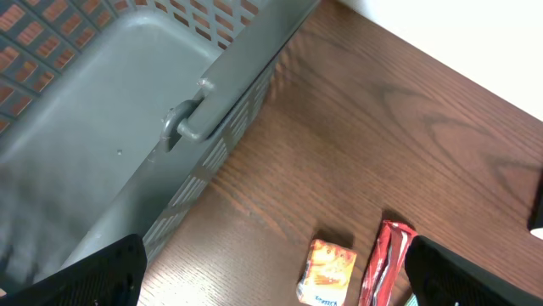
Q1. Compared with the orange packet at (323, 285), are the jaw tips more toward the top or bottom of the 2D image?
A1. top

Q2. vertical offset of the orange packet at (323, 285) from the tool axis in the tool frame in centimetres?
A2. 20.7cm down

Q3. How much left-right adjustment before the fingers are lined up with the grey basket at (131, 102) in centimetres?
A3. 17.4cm to the left

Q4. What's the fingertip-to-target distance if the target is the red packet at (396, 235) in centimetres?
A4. 30.4cm

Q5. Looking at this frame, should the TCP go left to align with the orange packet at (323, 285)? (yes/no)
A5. no

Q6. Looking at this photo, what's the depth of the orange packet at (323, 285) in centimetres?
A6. 32.1cm

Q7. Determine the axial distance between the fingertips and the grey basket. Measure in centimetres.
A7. 25.6cm

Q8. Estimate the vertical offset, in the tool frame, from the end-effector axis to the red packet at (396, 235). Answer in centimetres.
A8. 17.3cm down

